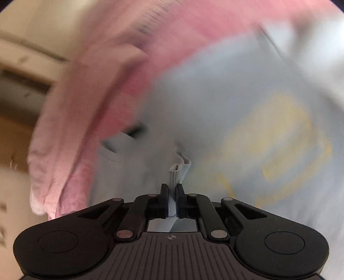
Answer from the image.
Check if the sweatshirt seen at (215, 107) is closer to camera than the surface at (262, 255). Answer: no
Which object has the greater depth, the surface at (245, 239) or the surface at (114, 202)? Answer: the surface at (114, 202)
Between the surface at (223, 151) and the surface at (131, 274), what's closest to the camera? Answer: the surface at (131, 274)
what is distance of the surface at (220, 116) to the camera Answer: 6.6 inches
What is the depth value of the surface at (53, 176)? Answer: 17.6 inches
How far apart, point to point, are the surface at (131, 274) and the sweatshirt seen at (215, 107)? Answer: 6.9 inches
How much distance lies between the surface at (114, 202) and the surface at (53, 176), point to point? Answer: 21.0 inches
